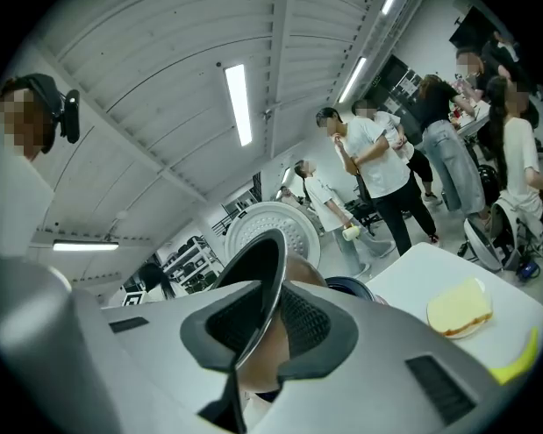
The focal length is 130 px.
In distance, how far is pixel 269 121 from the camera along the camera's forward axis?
7.093 ft

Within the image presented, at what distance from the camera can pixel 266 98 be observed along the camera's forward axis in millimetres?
1717

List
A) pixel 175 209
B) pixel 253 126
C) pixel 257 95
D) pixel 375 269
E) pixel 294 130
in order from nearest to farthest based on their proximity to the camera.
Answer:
pixel 375 269, pixel 257 95, pixel 253 126, pixel 175 209, pixel 294 130

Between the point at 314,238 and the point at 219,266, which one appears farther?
the point at 219,266

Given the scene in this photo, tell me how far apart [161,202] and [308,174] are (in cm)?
267.0

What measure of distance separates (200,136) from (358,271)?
2834 mm

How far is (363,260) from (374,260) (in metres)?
0.177

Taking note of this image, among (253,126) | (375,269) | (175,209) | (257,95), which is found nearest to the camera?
(375,269)

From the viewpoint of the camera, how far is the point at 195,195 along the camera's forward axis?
2482mm

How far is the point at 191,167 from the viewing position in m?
2.035

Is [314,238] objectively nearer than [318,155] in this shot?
Yes

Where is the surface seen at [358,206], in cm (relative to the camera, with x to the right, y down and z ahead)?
(156.6, -18.7, 213.5)

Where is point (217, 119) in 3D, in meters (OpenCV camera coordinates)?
(-0.783, -1.395, 1.567)

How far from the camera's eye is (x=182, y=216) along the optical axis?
290.2 cm

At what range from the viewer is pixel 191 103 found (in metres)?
1.129

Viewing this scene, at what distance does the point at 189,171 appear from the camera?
6.789 ft

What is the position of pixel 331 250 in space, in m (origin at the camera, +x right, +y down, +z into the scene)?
(1.235, 0.695, 2.570)

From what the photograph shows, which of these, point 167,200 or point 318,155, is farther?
point 318,155

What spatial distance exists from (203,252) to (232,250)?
7.990 feet

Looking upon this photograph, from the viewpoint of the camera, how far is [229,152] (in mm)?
2398

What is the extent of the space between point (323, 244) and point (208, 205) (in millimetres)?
2942

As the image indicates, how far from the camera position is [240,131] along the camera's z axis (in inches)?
62.10

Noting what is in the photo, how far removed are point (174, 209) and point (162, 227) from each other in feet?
2.323
